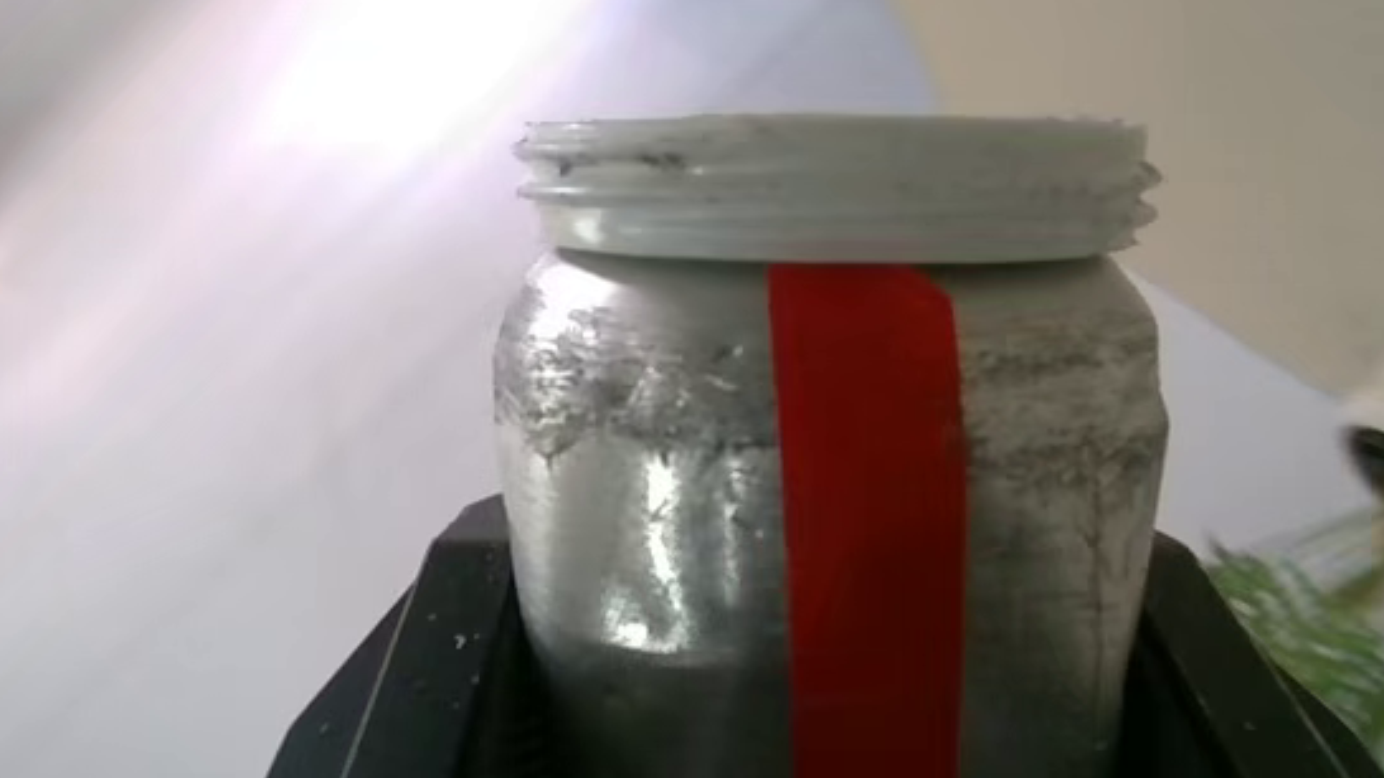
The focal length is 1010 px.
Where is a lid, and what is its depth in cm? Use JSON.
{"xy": [792, 186], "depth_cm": 5.7}
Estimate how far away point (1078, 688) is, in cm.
6.1
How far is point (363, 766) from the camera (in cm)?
6.0
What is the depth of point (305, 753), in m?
0.06
